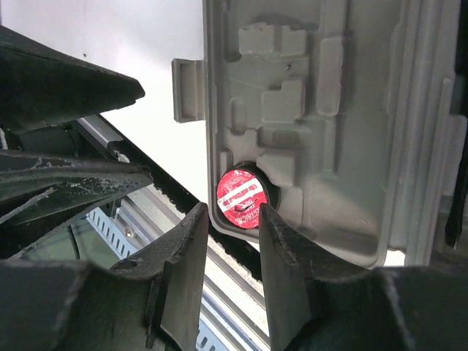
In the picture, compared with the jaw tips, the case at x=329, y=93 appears higher.
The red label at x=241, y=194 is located 5.0 centimeters from the end effector's fingertips.
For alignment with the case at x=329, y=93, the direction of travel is right.
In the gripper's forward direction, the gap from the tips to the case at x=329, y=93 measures 5.4 centimeters.
